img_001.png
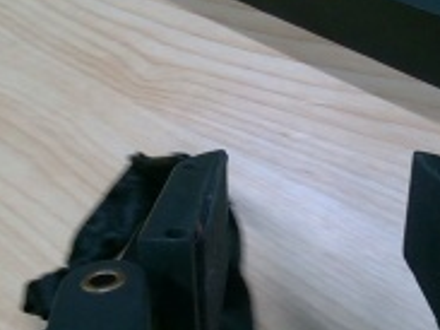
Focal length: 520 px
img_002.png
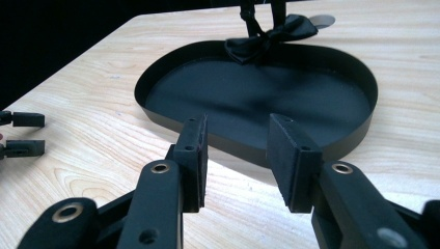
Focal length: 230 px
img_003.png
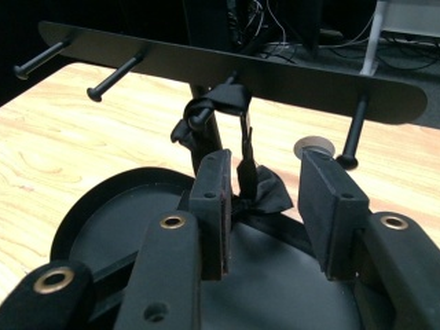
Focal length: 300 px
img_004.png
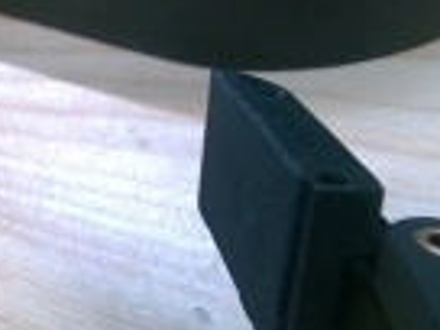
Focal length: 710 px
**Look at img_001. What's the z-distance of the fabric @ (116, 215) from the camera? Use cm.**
Depth: 16.6 centimetres.

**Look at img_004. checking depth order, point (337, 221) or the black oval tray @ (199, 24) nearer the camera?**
Point (337, 221) is in front.

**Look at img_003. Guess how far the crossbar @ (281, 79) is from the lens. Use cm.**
That's 14.7 centimetres.

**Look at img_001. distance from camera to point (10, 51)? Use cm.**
Roughly 22.7 centimetres from the viewpoint.

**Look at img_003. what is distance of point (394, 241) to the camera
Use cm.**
Depth: 5.9 centimetres.

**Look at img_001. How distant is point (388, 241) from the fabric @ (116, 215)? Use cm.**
My estimate is 8.3 centimetres.

